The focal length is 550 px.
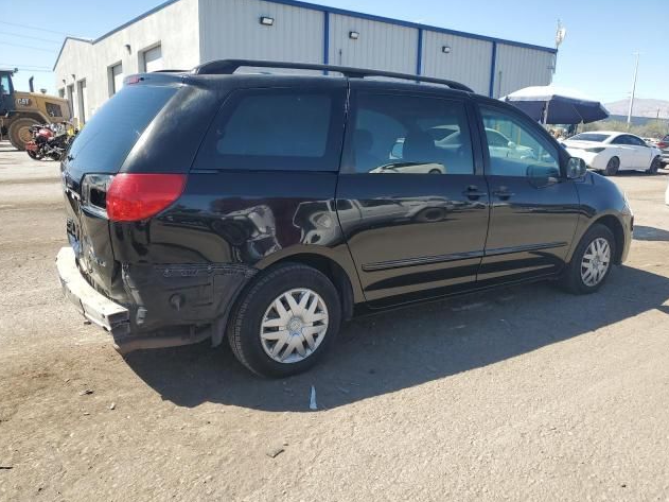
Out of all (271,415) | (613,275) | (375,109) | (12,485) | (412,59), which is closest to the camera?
(12,485)

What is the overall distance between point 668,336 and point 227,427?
11.6 feet

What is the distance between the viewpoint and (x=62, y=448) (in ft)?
8.88

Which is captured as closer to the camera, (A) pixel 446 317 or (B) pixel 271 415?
(B) pixel 271 415

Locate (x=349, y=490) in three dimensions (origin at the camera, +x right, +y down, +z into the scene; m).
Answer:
(0.07, 1.08, 2.48)

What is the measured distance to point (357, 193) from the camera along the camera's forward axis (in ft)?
11.7

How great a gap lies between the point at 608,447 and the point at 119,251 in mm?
2758

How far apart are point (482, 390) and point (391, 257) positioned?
1.04 meters

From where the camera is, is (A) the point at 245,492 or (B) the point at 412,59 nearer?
(A) the point at 245,492

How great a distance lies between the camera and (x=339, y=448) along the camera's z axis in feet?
9.17

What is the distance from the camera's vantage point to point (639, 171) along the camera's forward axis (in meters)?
21.9

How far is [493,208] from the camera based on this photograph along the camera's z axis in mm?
4302

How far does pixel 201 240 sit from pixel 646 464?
2546mm

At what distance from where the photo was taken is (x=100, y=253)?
307 cm

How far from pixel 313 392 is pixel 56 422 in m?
1.41

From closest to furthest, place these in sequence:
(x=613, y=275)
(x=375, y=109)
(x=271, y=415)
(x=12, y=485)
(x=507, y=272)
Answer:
(x=12, y=485) < (x=271, y=415) < (x=375, y=109) < (x=507, y=272) < (x=613, y=275)

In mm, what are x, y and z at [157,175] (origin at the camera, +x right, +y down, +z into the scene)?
(-936, -398, 2910)

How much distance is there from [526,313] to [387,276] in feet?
5.47

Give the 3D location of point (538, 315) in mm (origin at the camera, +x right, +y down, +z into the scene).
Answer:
(1758, 559, 4759)

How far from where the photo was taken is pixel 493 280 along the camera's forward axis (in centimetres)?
457

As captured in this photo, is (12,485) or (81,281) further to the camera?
(81,281)

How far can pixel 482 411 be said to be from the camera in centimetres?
318

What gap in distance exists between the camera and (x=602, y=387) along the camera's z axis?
3.49 meters
